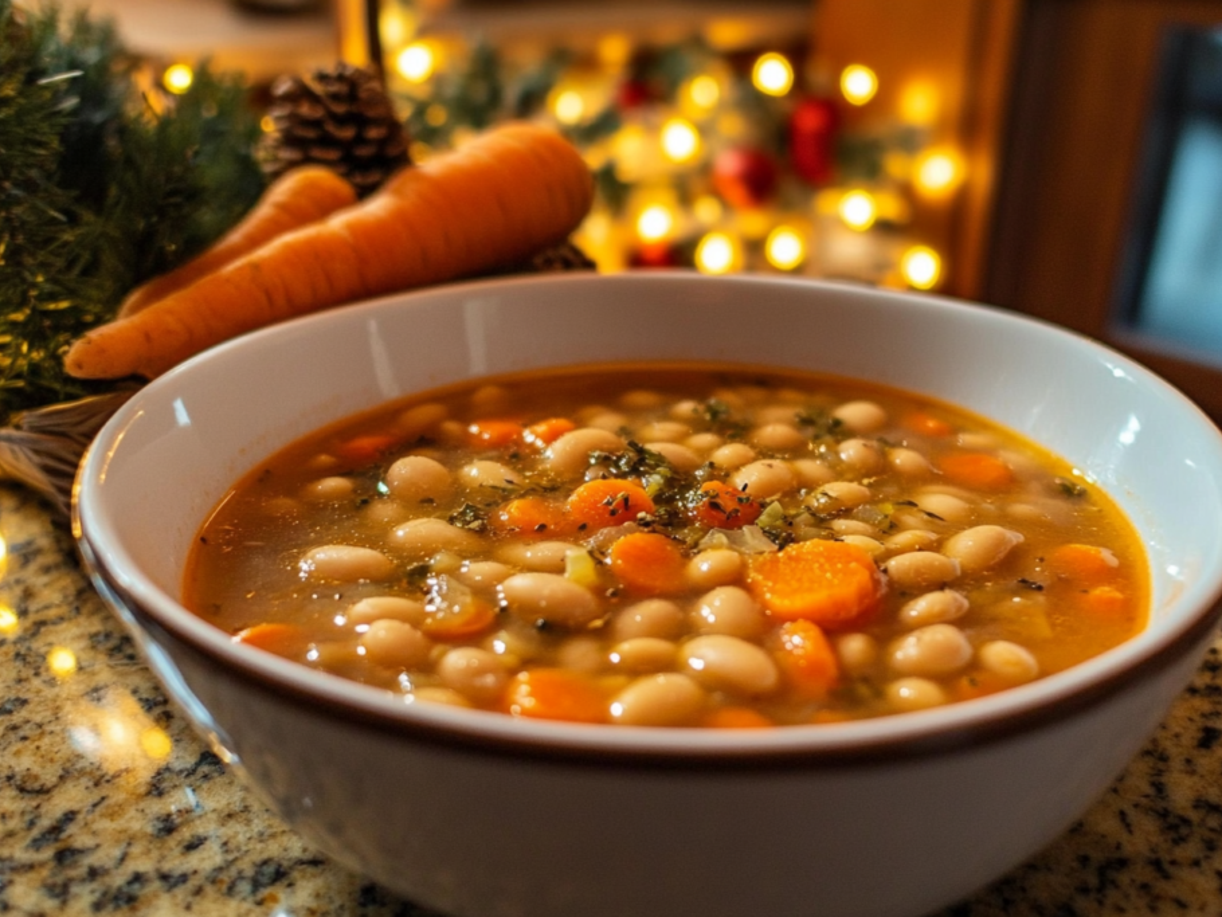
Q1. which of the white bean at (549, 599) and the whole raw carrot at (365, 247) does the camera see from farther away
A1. The whole raw carrot lies farther out.

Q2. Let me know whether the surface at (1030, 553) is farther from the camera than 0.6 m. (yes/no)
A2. No

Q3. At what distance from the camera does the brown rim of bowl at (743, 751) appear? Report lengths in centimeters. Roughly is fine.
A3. Depth: 25 cm.

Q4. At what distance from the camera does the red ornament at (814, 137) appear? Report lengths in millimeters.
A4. 927 mm from the camera.

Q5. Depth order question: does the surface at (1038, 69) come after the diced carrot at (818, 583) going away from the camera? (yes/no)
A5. Yes

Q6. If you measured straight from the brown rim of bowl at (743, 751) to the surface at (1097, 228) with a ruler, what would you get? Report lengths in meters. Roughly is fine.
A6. I get 0.76 m.

